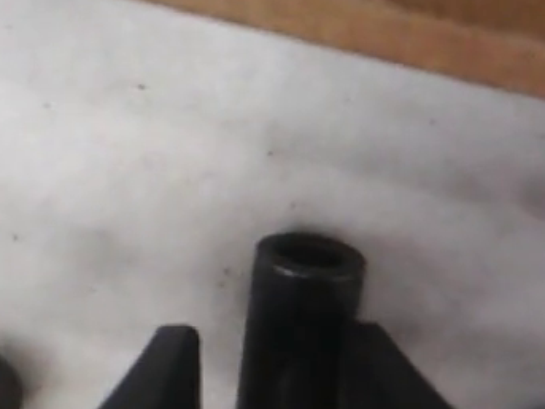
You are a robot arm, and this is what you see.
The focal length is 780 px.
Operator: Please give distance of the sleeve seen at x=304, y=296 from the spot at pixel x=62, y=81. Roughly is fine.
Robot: 0.05 m
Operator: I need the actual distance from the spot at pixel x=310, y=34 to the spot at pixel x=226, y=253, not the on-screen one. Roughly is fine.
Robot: 0.06 m
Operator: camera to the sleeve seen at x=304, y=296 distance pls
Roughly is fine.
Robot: 0.12 m
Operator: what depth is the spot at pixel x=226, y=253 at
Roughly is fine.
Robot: 0.13 m
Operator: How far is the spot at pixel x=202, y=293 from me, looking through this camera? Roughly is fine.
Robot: 0.14 m
